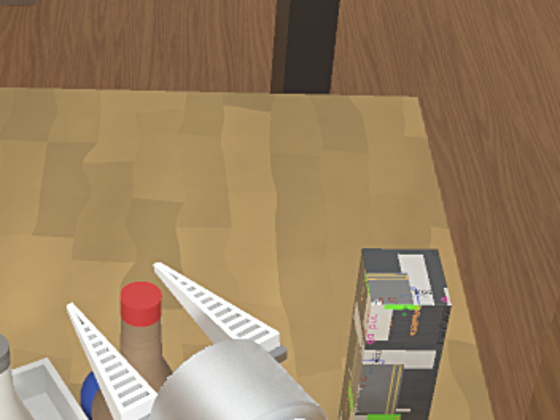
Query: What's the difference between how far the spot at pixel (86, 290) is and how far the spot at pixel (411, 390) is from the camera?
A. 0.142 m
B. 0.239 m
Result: B
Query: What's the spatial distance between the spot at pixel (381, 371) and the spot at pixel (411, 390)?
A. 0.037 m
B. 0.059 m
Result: A
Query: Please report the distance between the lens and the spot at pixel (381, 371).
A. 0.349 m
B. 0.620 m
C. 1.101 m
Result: C
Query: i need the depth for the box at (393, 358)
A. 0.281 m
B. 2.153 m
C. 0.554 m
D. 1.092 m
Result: D
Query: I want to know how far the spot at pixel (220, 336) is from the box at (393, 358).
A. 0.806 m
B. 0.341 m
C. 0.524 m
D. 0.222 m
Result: B
